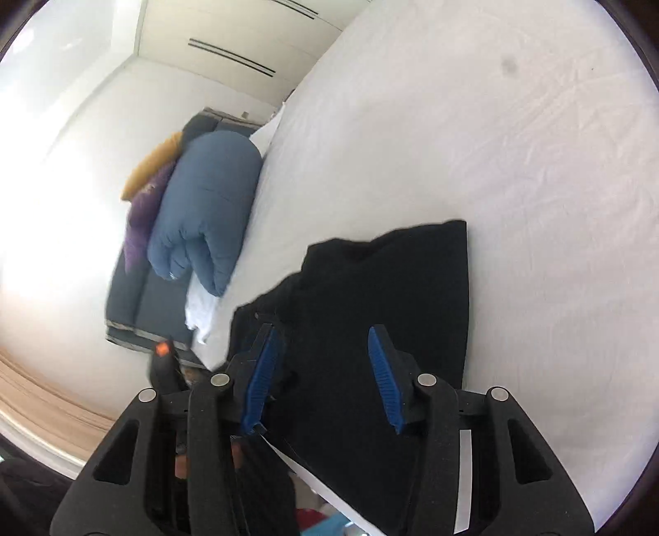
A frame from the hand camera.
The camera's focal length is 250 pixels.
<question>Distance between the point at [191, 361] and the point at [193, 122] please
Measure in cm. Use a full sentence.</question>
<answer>The actual distance between the point at [191, 361] and the point at [193, 122] is close to 191.1 cm.</answer>
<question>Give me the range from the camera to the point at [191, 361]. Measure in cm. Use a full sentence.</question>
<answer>The depth of the point at [191, 361] is 148.3 cm.</answer>
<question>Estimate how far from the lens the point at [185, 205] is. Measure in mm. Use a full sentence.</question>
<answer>The point at [185, 205] has a depth from the camera of 822 mm.</answer>
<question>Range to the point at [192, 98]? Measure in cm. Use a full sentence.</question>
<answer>The point at [192, 98] lies at roughly 180.8 cm from the camera.</answer>
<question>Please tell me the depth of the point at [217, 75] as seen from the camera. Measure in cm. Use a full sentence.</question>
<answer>From the viewpoint of this photo, the point at [217, 75] is 186.9 cm away.</answer>
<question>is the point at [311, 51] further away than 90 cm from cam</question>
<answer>Yes</answer>
